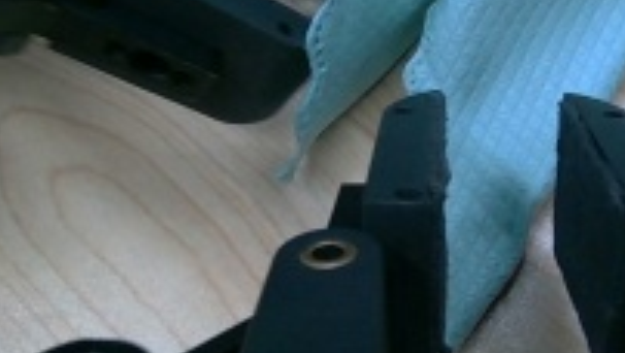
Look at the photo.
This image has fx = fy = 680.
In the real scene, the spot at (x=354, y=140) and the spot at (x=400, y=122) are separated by 5.1 cm, point to point.
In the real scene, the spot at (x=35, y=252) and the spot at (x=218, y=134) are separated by 3.9 cm, point to point.
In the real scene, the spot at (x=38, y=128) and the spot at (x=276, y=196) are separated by 5.5 cm, point to point.
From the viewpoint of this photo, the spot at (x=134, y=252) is 13.3 cm away.
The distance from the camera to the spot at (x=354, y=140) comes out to 13.4 cm.
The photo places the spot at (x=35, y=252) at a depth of 13.8 cm.
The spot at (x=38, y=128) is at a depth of 15.2 cm.
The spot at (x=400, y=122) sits 8.3 cm from the camera.
